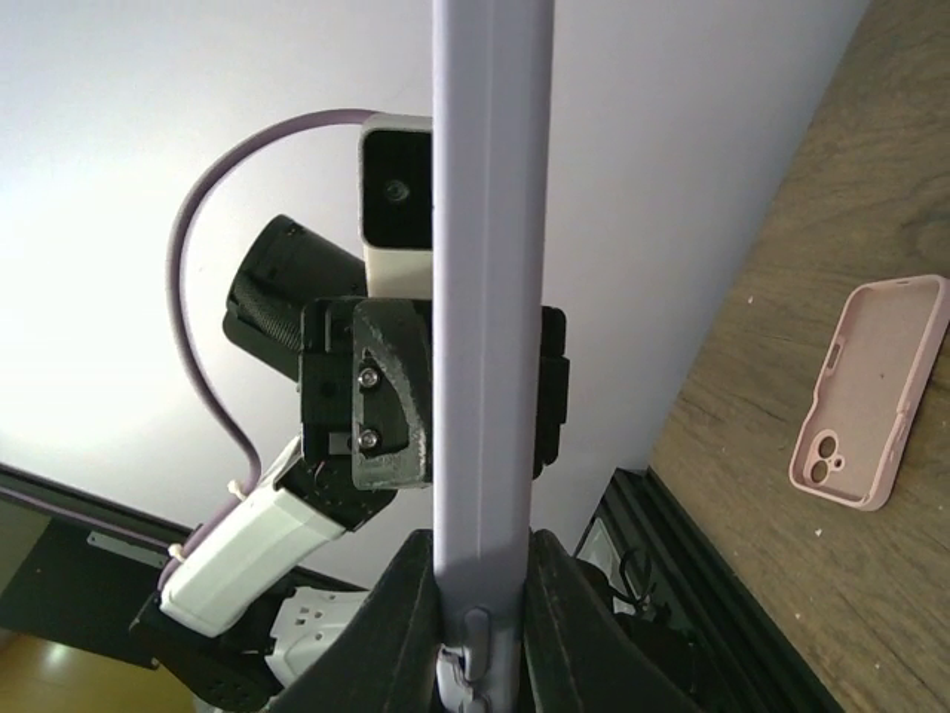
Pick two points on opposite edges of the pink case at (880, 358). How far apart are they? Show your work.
Physical span: about 15.3 cm
Edges: (832, 499), (908, 277)
Span in pixels = sqrt((908 - 832)^2 + (499 - 277)^2) = 235 px
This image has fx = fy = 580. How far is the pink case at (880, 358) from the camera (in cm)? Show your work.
Distance = focal length * physical span / span in pixels = 580 * 15.3 / 235 = 37.8 cm
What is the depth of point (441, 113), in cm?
6.1
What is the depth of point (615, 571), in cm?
62.7
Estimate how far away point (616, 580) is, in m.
0.618
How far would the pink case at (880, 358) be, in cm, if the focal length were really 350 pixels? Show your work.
Distance = focal length * physical span / span in pixels = 350 * 15.3 / 235 = 22.8 cm
